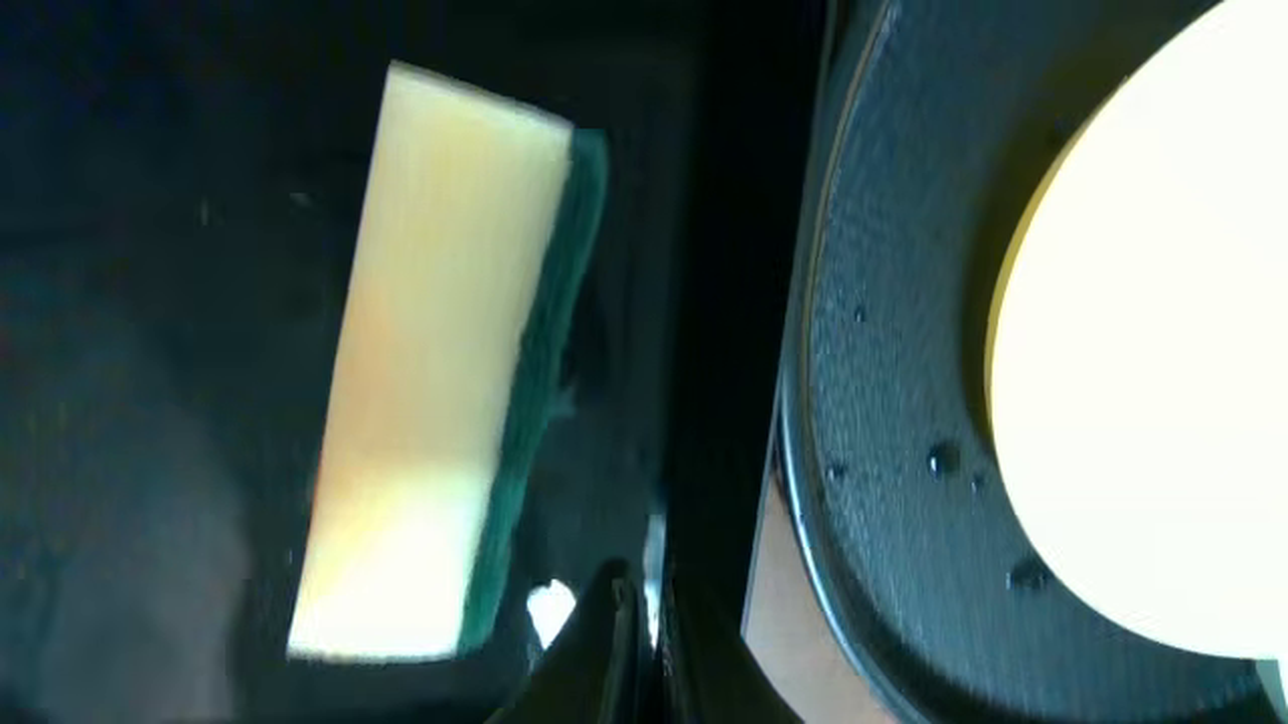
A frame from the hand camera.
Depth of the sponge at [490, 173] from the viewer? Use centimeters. It's 14.3 cm away.
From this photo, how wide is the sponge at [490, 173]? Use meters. Best guess: 0.050 m.
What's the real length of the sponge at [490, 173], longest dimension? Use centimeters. 14.1 cm end to end.
